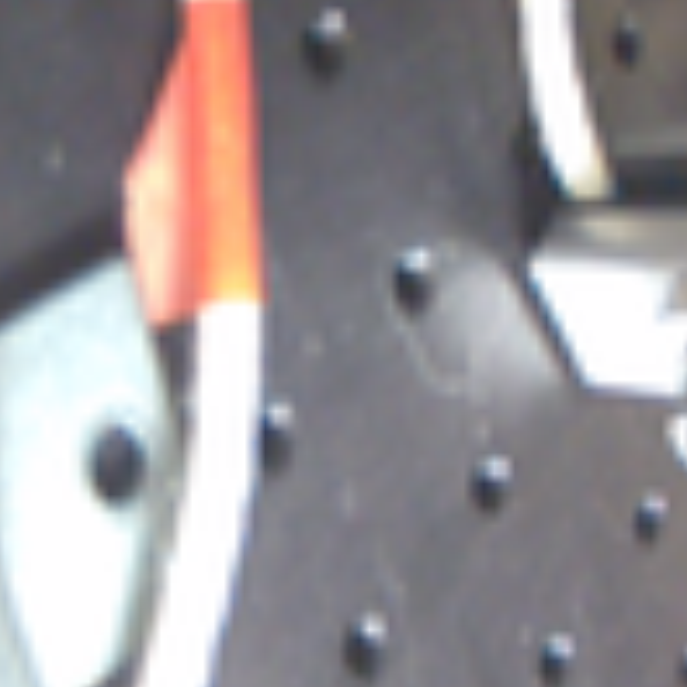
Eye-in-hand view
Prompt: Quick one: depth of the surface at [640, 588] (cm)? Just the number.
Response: 16.4

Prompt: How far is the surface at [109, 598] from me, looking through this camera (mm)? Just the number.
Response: 110

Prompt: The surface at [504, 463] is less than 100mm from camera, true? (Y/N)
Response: N.

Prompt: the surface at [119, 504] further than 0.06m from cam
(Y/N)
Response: Y.

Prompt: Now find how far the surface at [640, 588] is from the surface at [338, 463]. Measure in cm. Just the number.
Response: 6.1

